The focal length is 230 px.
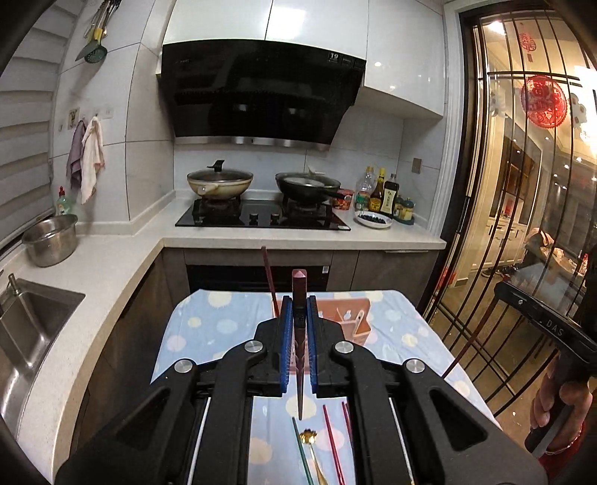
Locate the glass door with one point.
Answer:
(522, 193)

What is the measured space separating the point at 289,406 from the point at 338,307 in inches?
8.30

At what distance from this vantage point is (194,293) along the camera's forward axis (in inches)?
22.09

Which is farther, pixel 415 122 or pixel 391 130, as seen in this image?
pixel 391 130

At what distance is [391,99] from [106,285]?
1.380 m

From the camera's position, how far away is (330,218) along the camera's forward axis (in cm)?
109.6

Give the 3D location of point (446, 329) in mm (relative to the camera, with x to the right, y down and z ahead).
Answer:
(864, 514, 1069)

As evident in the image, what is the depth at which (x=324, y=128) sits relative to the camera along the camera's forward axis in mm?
1126

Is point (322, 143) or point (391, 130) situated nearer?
point (322, 143)

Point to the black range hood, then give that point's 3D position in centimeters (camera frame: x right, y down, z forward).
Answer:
(261, 90), at (-16.3, -65.2, 82.1)

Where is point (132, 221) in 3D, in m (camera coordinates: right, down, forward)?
(-0.637, -0.078, 0.708)

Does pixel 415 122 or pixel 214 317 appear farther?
pixel 415 122

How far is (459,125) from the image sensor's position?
85.1 centimetres

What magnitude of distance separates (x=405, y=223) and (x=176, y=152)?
139.7cm

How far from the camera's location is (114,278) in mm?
475

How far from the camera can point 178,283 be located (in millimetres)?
845

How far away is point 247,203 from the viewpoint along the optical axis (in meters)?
1.204

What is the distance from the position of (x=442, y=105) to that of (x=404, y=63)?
321 millimetres

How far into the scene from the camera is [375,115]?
1.266 meters
